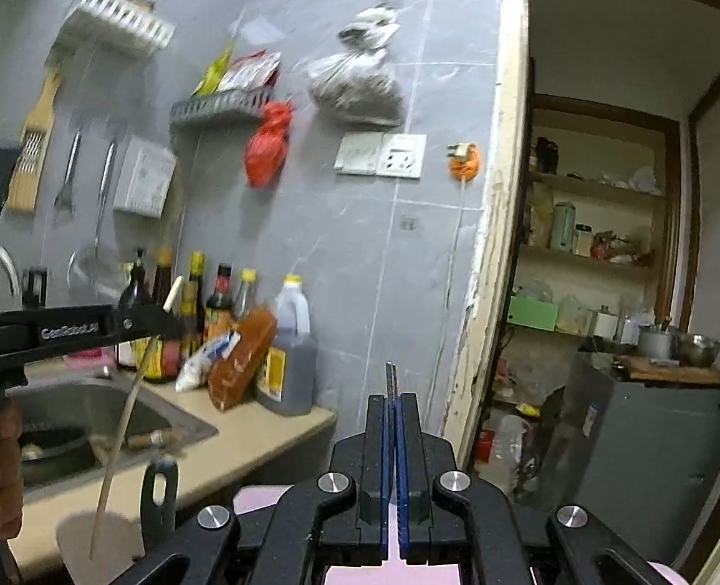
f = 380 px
> Tell me the distance from the viewpoint to the surface at (118, 238). Answer in m.
0.757
> Which is closer to the camera if you compare the surface at (588, 528) and the surface at (509, 193)?
surface at (588, 528)
> What distance separates the surface at (270, 322) from the camera (m)?
0.663
> How far away from the viewer does the surface at (499, 279) sit (m)?
0.638
